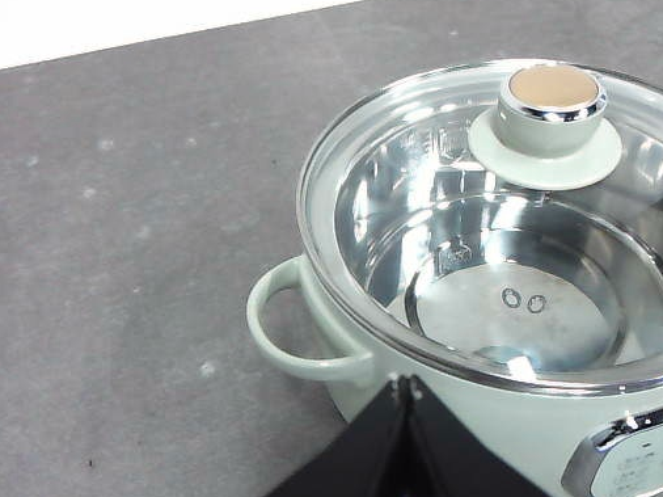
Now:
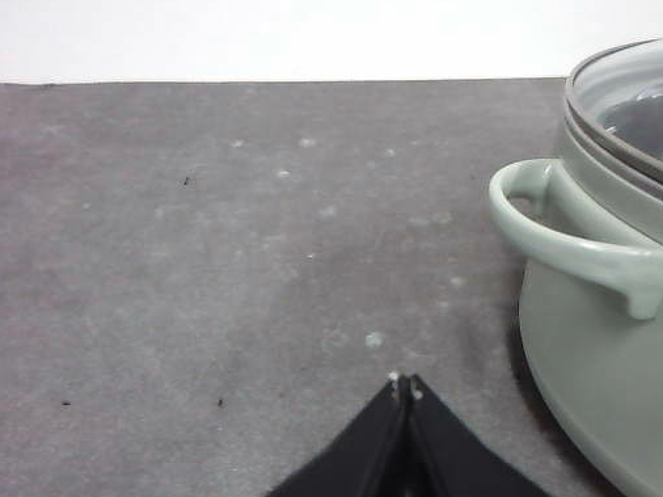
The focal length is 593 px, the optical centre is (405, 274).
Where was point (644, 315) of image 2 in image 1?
[365, 387]
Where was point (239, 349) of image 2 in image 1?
[93, 408]
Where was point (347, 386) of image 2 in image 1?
[193, 420]
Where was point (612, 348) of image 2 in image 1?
[359, 395]
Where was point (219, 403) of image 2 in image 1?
[90, 463]
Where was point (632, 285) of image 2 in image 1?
[351, 377]
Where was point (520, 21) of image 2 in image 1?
out of view
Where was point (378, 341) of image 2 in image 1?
[211, 369]
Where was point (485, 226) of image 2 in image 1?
[290, 220]
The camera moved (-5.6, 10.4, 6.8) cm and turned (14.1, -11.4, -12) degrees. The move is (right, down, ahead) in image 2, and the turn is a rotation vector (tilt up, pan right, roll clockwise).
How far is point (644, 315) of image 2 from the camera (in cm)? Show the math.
In image 1: (365, 387)
Lens distortion: small
Without the rotation = (365, 387) rotated by (-14.1, 11.4, 12) degrees = (444, 550)
Parallax in y = 550 - 315 = 235 px
Pixels from centre = 550 - 274 = 276 px
Depth = (focal length * move down - pixels from centre * move ahead) / parallax = (593 * 10.4 - 276 * 6.8) / 235 = (6167.2 - 1876.8) / 235 = 4290.4 / 235 = 18.3 cm
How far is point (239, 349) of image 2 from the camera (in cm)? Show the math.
In image 1: (93, 408)
Lens distortion: small
Without the rotation = (93, 408) rotated by (-14.1, 11.4, 12) degrees = (179, 496)
Parallax in y = 496 - 349 = 147 px
Pixels from centre = 496 - 274 = 222 px
Depth = (focal length * move down - pixels from centre * move ahead) / parallax = (593 * 10.4 - 222 * 6.8) / 147 = (6167.2 - 1509.6) / 147 = 4657.6 / 147 = 31.7 cm
